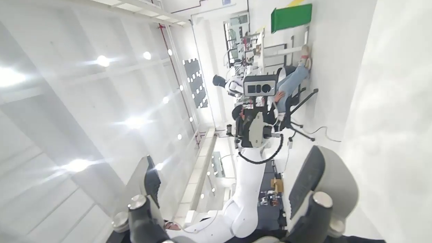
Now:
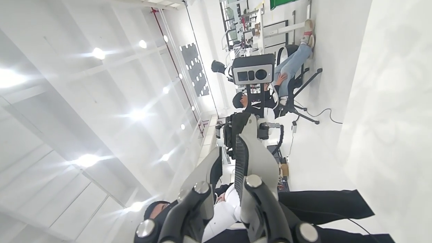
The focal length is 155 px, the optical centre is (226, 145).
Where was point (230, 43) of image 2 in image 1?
[231, 61]
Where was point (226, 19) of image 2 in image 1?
[228, 39]
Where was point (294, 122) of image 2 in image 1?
[290, 138]
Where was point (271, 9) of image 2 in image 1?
[272, 32]
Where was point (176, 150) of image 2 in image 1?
[170, 159]
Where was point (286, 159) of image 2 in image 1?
[281, 174]
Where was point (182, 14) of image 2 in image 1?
[187, 31]
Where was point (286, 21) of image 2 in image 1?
[284, 44]
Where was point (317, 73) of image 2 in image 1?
[313, 93]
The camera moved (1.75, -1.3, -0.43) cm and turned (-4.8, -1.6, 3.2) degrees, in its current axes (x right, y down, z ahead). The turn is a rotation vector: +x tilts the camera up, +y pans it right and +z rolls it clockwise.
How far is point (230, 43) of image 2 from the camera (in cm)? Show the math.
In image 1: (231, 61)
Lens distortion: small
Without the rotation = (231, 61) rotated by (4.8, 1.6, -3.2) degrees = (230, 43)
Disparity in x = 230 - 230 = 0 px, too small to triangulate
Estimated depth: about 526.5 cm
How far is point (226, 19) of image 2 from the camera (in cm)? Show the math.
In image 1: (228, 39)
Lens distortion: small
Without the rotation = (228, 39) rotated by (4.8, 1.6, -3.2) degrees = (226, 19)
Disparity in x = 226 - 226 = 0 px, too small to triangulate
Estimated depth: about 509.7 cm
